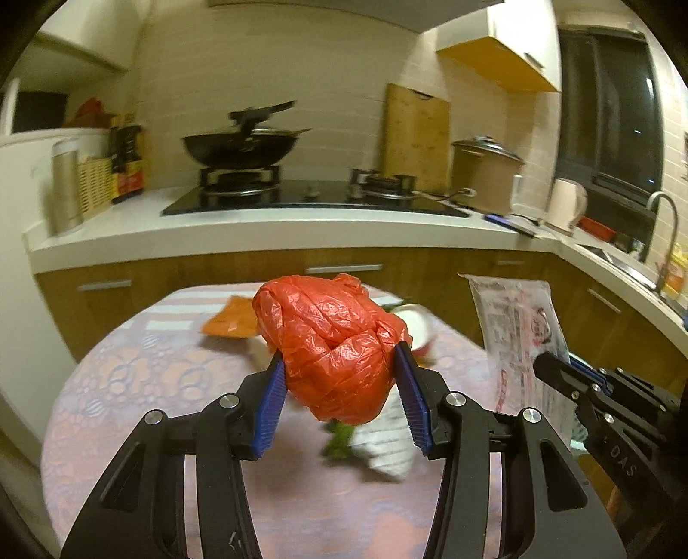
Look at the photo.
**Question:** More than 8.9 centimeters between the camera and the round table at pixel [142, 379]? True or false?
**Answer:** true

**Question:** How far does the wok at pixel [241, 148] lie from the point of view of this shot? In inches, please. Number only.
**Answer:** 19

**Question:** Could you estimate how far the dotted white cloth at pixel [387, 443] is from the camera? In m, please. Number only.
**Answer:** 0.17

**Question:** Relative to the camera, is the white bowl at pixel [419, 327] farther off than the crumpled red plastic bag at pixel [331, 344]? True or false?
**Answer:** true

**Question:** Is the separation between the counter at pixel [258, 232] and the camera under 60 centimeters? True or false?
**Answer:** true

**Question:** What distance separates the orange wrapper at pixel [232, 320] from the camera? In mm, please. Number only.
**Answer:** 308

